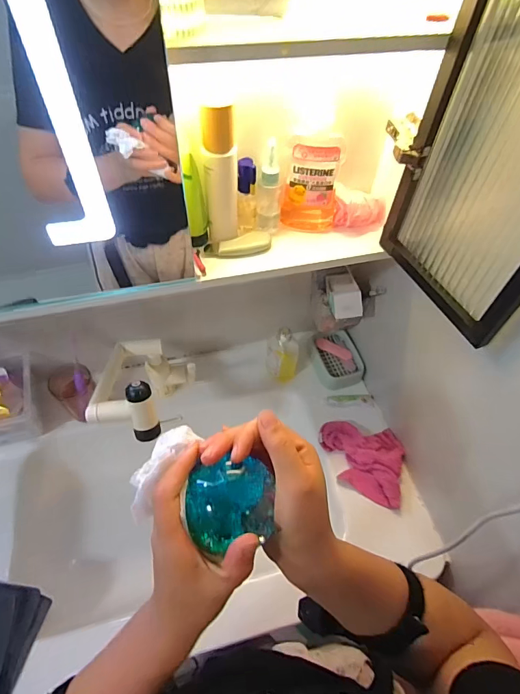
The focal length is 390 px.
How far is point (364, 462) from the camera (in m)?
0.681
